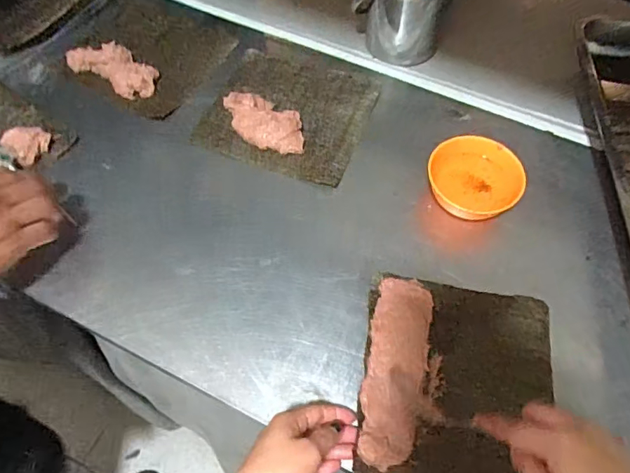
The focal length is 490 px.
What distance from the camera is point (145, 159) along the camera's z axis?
616mm

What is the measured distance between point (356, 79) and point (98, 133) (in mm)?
348

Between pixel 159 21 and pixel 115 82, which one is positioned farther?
pixel 159 21

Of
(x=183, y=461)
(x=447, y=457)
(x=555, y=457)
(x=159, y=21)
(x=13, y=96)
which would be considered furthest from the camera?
(x=183, y=461)

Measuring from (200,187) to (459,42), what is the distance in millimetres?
429

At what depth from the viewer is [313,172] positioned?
0.604m

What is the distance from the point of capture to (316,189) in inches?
23.31

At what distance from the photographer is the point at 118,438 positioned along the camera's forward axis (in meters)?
1.198

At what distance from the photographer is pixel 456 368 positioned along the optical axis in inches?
19.16

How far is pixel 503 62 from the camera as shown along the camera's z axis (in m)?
0.712

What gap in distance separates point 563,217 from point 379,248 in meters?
0.226

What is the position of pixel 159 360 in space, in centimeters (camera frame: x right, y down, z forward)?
(-15.3, 12.2, 48.5)

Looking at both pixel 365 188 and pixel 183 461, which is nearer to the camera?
pixel 365 188

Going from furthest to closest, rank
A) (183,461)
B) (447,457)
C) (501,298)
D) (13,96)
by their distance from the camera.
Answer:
(183,461) → (13,96) → (501,298) → (447,457)

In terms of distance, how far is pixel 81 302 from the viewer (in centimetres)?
51.7

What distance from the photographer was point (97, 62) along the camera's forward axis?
0.674m

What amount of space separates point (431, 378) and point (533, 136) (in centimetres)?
36.1

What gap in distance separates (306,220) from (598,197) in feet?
1.157

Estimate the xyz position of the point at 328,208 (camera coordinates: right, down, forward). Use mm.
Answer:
(16, -33, 581)

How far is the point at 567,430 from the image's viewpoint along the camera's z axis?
31.6 cm

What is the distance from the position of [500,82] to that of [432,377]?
1.481 feet

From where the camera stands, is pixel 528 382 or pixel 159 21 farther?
pixel 159 21

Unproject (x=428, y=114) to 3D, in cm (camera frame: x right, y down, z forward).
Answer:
(15.0, -16.2, 65.3)
